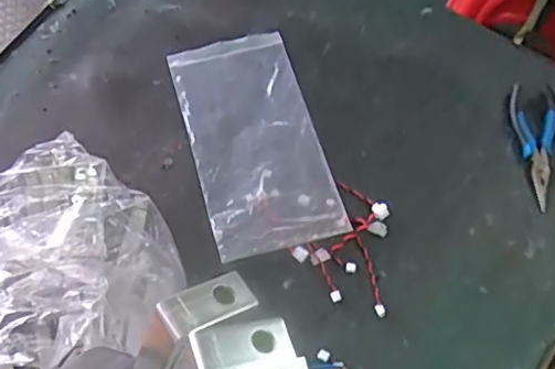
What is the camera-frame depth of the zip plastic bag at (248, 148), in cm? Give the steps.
Edges: (233, 39), (288, 248)
Actual span across the line of sight ≈ 26.4 cm
Span in pixels = √((288 − 233)² + (248 − 39)²) = 216 px
Focal length ≈ 620 px
Distance from the camera = focal length × actual span / span in pixels = 620 × 26.4 / 216 = 75.8 cm
